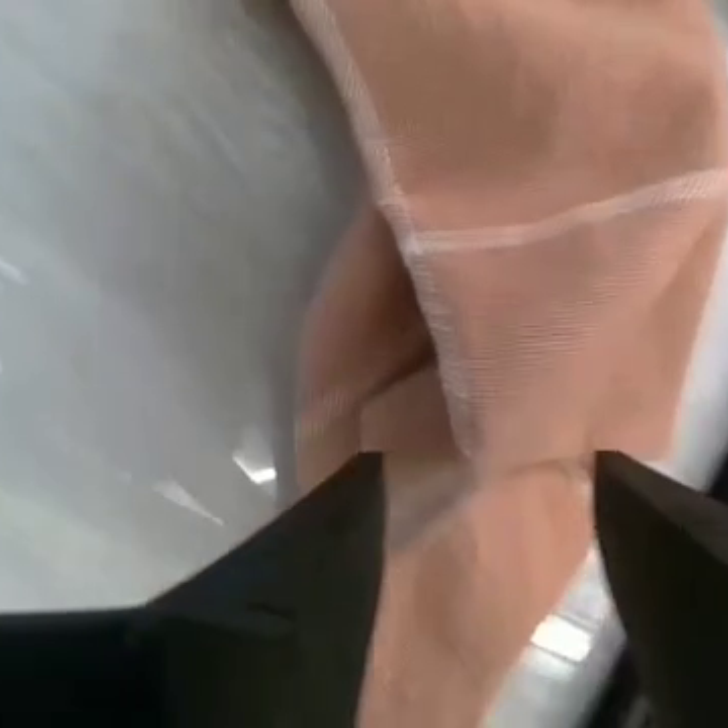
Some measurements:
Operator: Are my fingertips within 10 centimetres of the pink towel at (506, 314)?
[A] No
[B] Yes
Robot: B
